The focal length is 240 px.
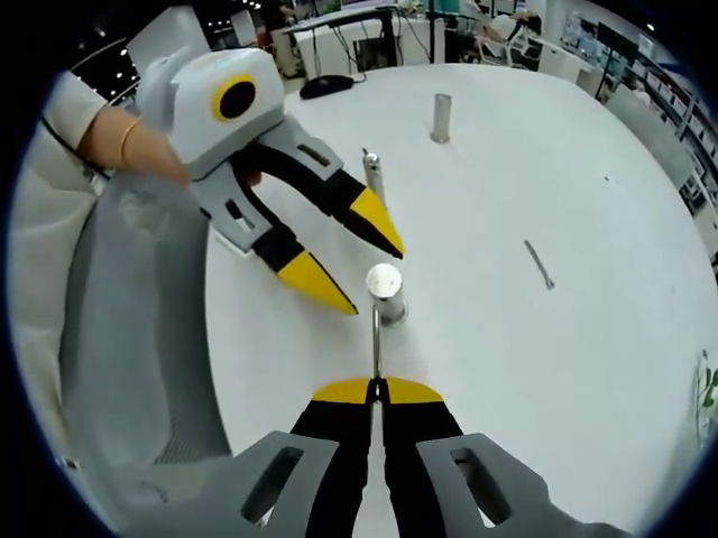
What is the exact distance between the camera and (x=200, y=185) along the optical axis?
10.8 centimetres

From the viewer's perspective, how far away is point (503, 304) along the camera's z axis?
17.1 centimetres

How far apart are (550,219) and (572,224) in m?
0.035

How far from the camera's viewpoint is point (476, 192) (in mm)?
220

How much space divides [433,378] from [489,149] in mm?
273

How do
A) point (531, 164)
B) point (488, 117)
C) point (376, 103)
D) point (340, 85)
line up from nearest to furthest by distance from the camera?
point (531, 164)
point (488, 117)
point (376, 103)
point (340, 85)

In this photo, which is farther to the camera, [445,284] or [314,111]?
[314,111]

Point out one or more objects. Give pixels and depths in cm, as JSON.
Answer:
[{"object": "metal pin", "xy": [384, 291], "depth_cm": 12.0}]

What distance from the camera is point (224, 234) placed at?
0.112 meters

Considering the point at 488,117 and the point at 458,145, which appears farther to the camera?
the point at 488,117

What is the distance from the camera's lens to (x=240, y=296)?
0.203m

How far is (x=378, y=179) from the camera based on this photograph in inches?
7.08

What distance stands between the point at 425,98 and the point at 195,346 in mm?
497

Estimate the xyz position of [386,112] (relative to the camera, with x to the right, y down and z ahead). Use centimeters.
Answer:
(2.3, -24.6, 30.3)

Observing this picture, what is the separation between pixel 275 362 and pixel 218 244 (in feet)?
0.519

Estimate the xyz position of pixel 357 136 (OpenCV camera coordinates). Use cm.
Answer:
(-1.9, -18.5, 28.2)

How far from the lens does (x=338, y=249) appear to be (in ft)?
0.690

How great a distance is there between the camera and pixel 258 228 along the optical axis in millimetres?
118
